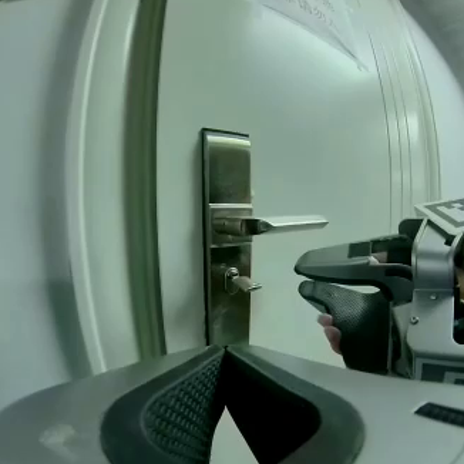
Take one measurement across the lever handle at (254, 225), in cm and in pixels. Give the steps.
Real span ≈ 15.3 cm
Endpoints: (212, 226), (326, 224)
Span in the image = √((326 - 212)² + (226 - 224)²) = 114 px
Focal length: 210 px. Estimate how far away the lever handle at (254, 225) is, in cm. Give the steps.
Distance = focal length × real span / span in the image = 210 × 15.3 / 114 = 28.2 cm
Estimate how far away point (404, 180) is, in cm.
49.9
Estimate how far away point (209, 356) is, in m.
0.090
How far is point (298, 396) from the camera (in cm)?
6.0
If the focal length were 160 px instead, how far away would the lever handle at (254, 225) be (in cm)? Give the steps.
Distance = focal length × real span / span in the image = 160 × 15.3 / 114 = 21.5 cm
